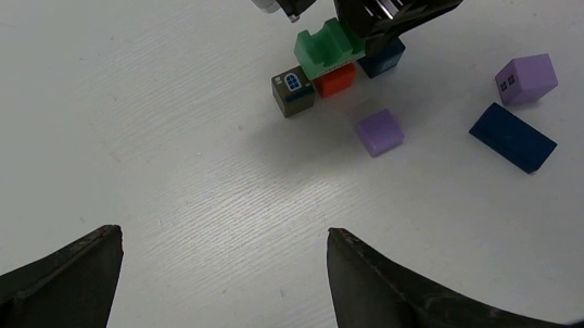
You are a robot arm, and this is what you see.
Operator: Would it be a mistake to describe the green stepped block located at 324,51 as being to the right of the purple block located at 525,78 in this photo?
Robot: Yes.
Operator: Moving the red block located at 338,80 only sideways to close the gap with the purple block located at 525,78, does it go right or left?
Robot: Right.
